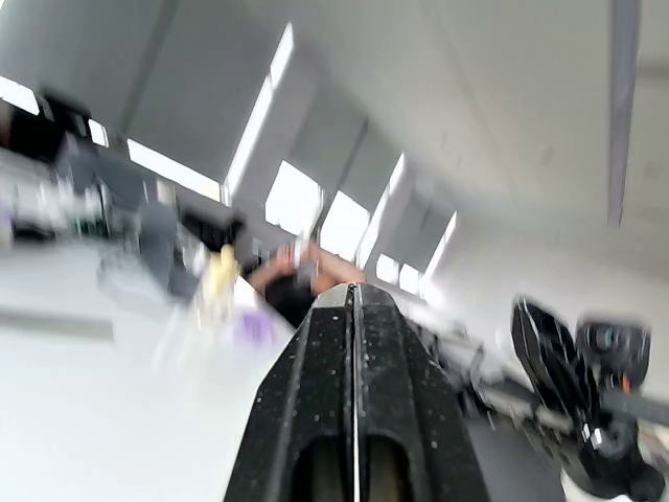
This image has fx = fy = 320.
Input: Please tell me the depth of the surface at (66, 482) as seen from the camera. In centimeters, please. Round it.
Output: I'd say 32 cm.
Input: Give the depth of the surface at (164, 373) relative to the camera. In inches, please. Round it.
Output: The camera is 22 in from the surface at (164, 373).
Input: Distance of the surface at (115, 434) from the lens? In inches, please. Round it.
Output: About 16 in from the camera.
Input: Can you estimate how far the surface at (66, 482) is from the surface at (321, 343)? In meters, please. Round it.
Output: Approximately 0.43 m.
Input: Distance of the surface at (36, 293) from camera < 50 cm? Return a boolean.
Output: false
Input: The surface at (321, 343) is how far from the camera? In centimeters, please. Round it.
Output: About 6 cm.
